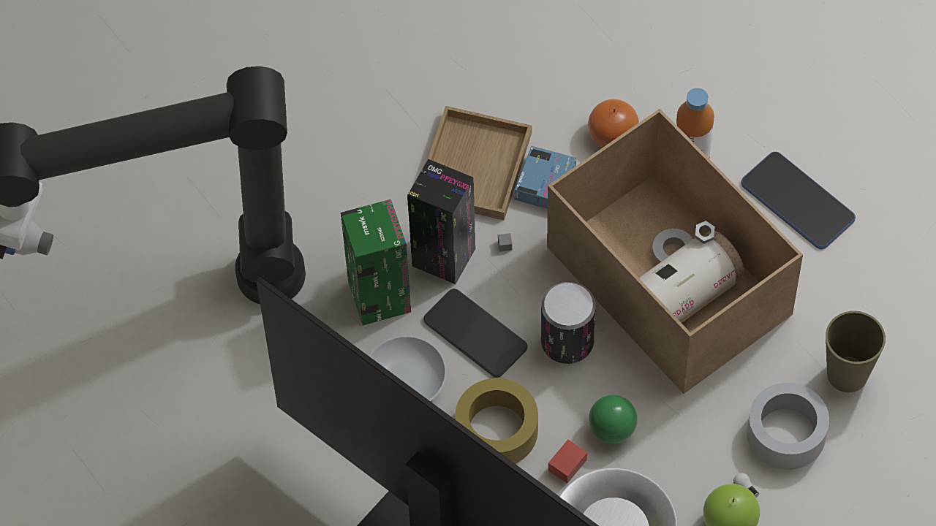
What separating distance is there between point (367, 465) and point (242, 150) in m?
0.45

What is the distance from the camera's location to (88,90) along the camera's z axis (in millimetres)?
4208

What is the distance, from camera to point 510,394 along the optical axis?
3.90 m

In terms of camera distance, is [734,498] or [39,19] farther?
[39,19]

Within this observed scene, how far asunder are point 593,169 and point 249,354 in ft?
1.78

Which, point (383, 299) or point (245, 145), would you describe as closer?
point (245, 145)

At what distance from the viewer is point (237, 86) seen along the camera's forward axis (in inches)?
143.52

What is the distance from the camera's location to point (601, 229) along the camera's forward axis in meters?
4.07

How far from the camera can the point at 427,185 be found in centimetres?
388.6

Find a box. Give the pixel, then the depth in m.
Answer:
[376,261], 3.865 m

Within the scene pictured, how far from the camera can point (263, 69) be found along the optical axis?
3.65m

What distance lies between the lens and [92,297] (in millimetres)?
4037

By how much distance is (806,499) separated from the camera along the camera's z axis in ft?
12.68

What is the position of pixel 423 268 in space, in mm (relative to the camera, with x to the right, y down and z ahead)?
(-64, 8, 4042)

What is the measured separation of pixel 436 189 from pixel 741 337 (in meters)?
0.47

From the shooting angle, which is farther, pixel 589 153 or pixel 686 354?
pixel 589 153

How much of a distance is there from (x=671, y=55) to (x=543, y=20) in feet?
0.65

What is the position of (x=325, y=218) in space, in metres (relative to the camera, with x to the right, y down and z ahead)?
(-0.204, -0.063, 4.094)
